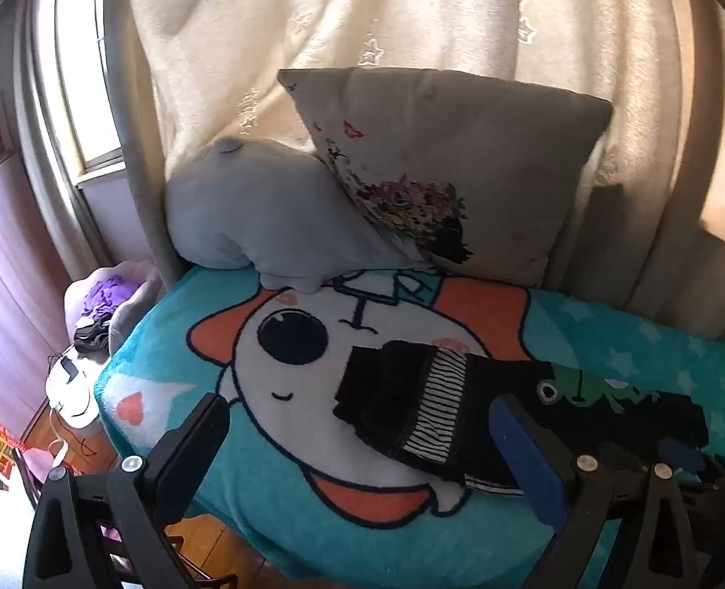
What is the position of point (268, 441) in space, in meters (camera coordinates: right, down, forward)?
(-0.098, 0.153, 0.292)

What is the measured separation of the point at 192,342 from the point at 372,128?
36.4cm

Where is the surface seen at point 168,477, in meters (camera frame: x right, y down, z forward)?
(-0.053, 0.049, 0.062)

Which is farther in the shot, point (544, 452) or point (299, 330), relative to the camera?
point (299, 330)

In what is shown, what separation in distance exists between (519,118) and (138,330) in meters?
0.591

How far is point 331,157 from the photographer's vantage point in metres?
0.379

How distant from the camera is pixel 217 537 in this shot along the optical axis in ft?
2.341

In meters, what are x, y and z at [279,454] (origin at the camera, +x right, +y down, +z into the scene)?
(-0.085, 0.163, 0.281)

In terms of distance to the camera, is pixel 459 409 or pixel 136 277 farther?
pixel 136 277

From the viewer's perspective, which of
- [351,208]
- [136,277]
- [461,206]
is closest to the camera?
[461,206]

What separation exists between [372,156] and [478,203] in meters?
0.130

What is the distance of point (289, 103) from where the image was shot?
1.509ft

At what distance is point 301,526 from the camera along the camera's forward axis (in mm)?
228

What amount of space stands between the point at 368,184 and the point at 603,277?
0.396 meters

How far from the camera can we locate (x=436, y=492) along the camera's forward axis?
24.2 centimetres

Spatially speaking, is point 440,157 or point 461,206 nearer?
point 440,157

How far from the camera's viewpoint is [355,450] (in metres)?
0.281

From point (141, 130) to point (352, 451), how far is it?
577 millimetres

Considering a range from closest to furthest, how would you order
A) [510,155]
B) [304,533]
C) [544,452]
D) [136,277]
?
[544,452] → [304,533] → [510,155] → [136,277]

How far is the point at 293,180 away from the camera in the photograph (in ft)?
1.319

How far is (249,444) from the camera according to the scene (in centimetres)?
28.9

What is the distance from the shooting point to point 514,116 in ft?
0.773

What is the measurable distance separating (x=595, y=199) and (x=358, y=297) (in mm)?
373
